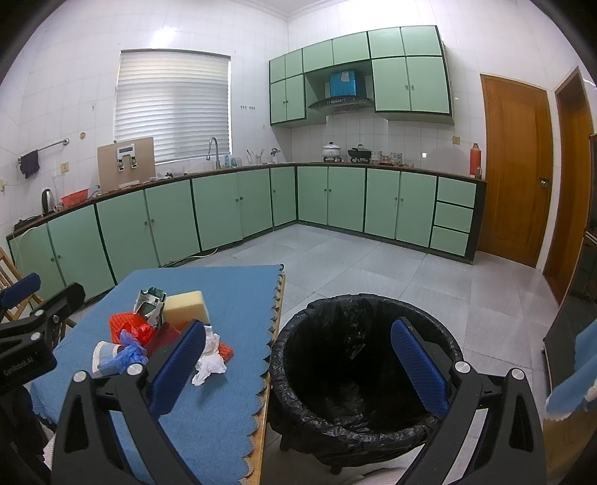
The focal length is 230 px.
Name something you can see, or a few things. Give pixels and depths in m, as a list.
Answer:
- black-lined trash bin (368, 358): 0.495 m

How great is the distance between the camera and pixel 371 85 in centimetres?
217.2

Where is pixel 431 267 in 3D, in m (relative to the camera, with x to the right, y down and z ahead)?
(1.129, 0.118, 1.717)

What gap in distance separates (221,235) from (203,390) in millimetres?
2011

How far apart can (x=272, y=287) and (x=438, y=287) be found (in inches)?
54.63

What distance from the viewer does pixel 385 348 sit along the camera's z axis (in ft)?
1.57

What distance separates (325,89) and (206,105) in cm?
162.8

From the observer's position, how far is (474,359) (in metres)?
0.81

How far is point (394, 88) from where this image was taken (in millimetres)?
1696

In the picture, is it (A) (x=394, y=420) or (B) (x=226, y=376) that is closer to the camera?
(B) (x=226, y=376)

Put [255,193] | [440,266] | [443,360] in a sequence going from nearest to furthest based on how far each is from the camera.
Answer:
[443,360] < [440,266] < [255,193]

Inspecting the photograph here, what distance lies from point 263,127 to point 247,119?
0.30m

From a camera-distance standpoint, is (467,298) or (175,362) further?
(467,298)

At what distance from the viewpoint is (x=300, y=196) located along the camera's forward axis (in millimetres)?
2846

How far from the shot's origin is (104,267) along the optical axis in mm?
1324

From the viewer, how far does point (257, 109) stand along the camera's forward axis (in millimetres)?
2657

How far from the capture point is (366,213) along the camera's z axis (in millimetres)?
2323

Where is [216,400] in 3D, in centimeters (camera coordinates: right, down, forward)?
(-12.6, 22.4, 28.2)
